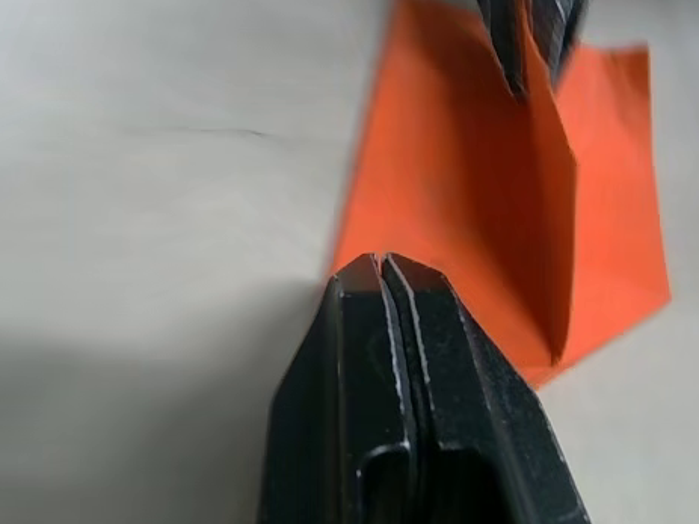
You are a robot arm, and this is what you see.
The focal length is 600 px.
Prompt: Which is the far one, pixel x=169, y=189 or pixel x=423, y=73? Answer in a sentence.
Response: Of pixel x=169, y=189 and pixel x=423, y=73, the one sitting further away is pixel x=423, y=73.

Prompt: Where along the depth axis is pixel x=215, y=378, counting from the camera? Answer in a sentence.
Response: Relative to the camera, pixel x=215, y=378 sits at a depth of 3.7 in.

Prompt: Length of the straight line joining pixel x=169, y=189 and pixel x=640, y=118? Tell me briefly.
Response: Straight-line distance, pixel x=169, y=189 to pixel x=640, y=118: 4.5 in.

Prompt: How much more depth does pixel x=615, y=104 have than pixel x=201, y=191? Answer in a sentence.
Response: The distance from the camera to pixel x=615, y=104 minus the distance to pixel x=201, y=191 comes out to 1.4 in.

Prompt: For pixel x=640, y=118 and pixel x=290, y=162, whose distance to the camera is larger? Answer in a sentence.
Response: Between pixel x=640, y=118 and pixel x=290, y=162, the object deeper in the scene is pixel x=640, y=118.

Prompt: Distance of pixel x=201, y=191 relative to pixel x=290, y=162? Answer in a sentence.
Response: A string stretched from pixel x=290, y=162 to pixel x=201, y=191 would measure 0.7 in.

